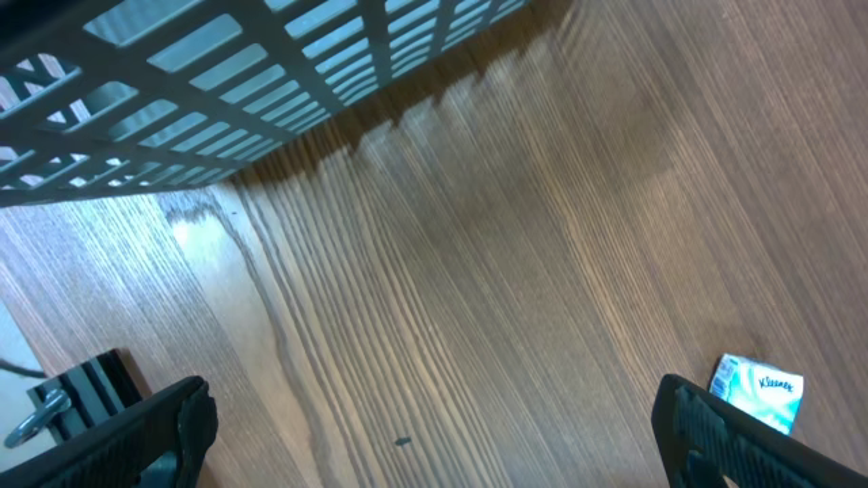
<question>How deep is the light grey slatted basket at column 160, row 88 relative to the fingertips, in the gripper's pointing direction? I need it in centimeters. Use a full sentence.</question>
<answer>Counting only the direction the gripper points, the light grey slatted basket at column 160, row 88 is ahead of the jaw tips by 7.4 cm.</answer>
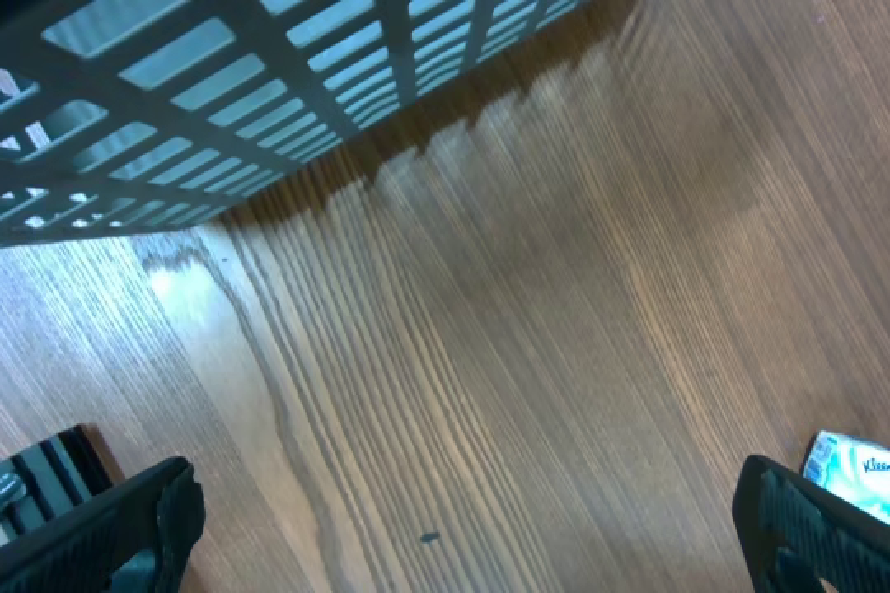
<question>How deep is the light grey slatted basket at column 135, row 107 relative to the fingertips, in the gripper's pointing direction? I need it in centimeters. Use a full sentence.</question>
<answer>Counting only the direction the gripper points, the light grey slatted basket at column 135, row 107 is ahead of the jaw tips by 7.3 cm.</answer>
